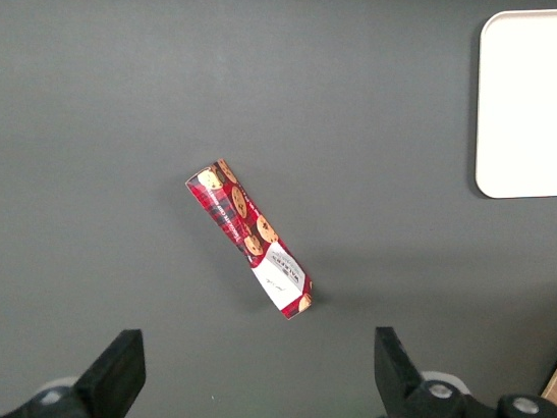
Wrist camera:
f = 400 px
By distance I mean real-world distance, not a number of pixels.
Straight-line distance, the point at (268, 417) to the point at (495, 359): 388 millimetres.
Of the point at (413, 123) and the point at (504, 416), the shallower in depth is the point at (504, 416).
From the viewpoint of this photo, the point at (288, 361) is 648 millimetres away.
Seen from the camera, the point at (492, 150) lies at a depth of 580 millimetres.
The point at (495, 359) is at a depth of 642 millimetres.
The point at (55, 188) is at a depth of 602 millimetres.
